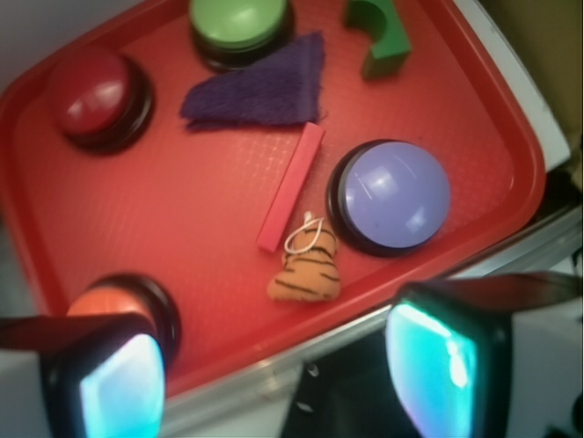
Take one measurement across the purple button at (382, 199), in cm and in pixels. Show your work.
Physical span ≈ 8.0 cm
Edge pixels: (333, 224), (442, 169)
Span in pixels = √((442 − 333)² + (224 − 169)²) = 122 px
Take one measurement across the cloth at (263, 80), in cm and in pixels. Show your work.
Physical span ≈ 9.1 cm
Edge pixels: (198, 84), (320, 78)
Span in pixels = √((320 − 198)² + (84 − 78)²) = 122 px
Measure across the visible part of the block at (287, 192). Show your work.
Physical span ≈ 9.3 cm
Edge pixels: (264, 249), (316, 125)
Span in pixels = √((316 − 264)² + (249 − 125)²) = 134 px
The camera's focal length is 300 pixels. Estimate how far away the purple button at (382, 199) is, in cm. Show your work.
Depth = focal length × physical span / span in pixels = 300 × 8.0 / 122 = 19.7 cm
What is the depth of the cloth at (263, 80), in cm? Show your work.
Depth = focal length × physical span / span in pixels = 300 × 9.1 / 122 = 22.4 cm
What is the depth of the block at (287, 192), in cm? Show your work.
Depth = focal length × physical span / span in pixels = 300 × 9.3 / 134 = 20.8 cm
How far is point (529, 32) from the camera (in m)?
0.225
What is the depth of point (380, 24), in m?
0.217
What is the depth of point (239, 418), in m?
0.216
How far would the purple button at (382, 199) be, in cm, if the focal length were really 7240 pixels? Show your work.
Depth = focal length × physical span / span in pixels = 7240 × 8.0 / 122 = 474.8 cm
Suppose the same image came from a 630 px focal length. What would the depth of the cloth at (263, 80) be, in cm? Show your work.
Depth = focal length × physical span / span in pixels = 630 × 9.1 / 122 = 47.0 cm
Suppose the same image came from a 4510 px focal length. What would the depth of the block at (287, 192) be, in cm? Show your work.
Depth = focal length × physical span / span in pixels = 4510 × 9.3 / 134 = 313.0 cm
